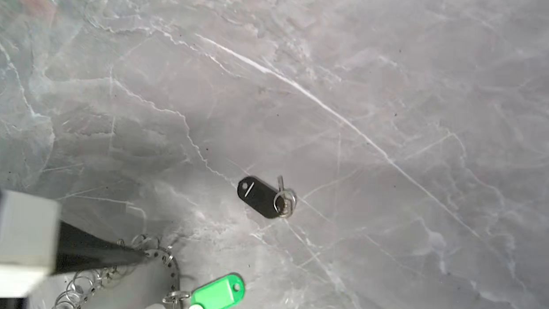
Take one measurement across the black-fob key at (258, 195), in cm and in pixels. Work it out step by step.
Physical size ~ 4.2 cm
Opposite edges: (239, 181), (276, 208)
Size in the image = sqrt((276 - 239)**2 + (208 - 181)**2) = 46 px
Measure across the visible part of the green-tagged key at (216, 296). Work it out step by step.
Physical size ~ 4.0 cm
Opposite edges: (199, 305), (243, 284)
Size in the image = sqrt((243 - 199)**2 + (305 - 284)**2) = 49 px
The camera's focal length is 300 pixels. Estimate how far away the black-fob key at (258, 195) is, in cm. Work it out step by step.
Distance = focal length * physical size / size in the image = 300 * 4.2 / 46 = 27.4 cm
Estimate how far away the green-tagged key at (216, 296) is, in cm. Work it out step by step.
Distance = focal length * physical size / size in the image = 300 * 4.0 / 49 = 24.5 cm
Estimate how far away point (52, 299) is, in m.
0.30
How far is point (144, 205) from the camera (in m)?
0.30
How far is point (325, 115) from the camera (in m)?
0.27
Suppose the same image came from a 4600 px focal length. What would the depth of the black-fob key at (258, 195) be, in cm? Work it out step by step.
Distance = focal length * physical size / size in the image = 4600 * 4.2 / 46 = 420.0 cm
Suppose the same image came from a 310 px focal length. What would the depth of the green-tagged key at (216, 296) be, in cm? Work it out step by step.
Distance = focal length * physical size / size in the image = 310 * 4.0 / 49 = 25.3 cm
